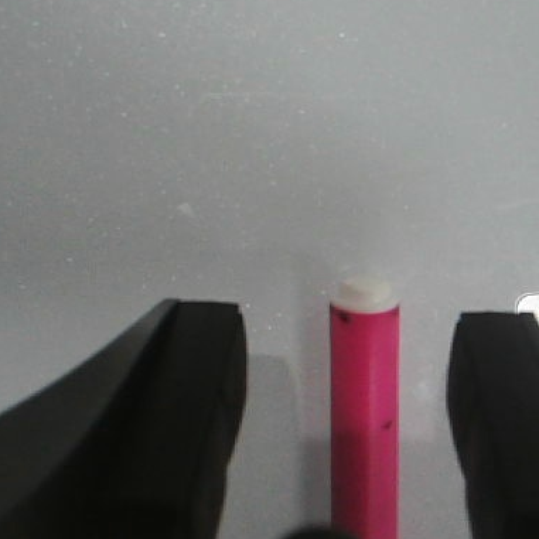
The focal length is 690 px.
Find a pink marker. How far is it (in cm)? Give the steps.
Location: (365, 309)
Edges: (331, 422), (398, 422)
Size in pixels = 398 - 331 = 67 px
True size ≈ 1.5 cm
Distance from the camera = focal length × true size / size in pixels = 690 × 1.5 / 67 = 15.4 cm
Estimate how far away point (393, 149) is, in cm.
16.2
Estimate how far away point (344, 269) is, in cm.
16.4
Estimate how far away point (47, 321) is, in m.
0.159
